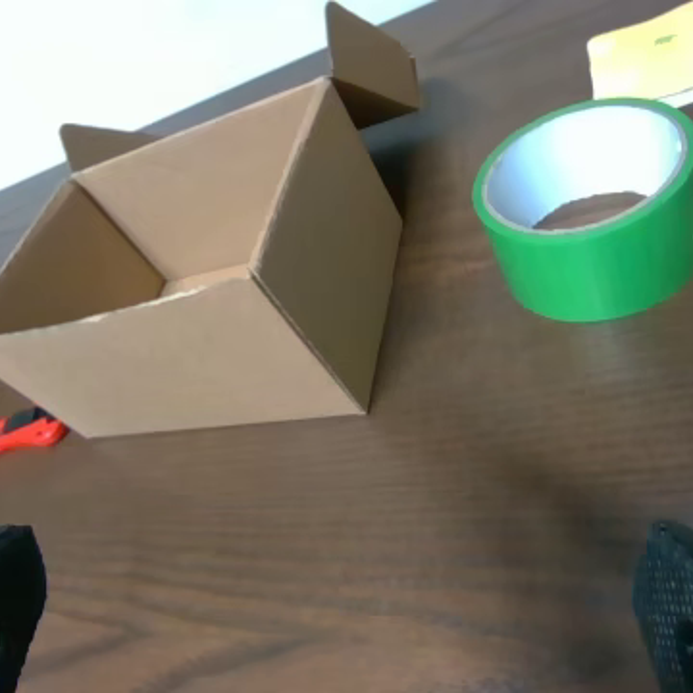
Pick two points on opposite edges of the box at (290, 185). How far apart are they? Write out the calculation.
Real span ≈ 28.1 cm
Opposite edges: (118, 434), (392, 38)
Span in the image = sqrt((392 - 118)^2 + (434 - 38)^2) = 482 px
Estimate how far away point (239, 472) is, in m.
0.306
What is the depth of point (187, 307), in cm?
24.5
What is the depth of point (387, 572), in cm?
23.9
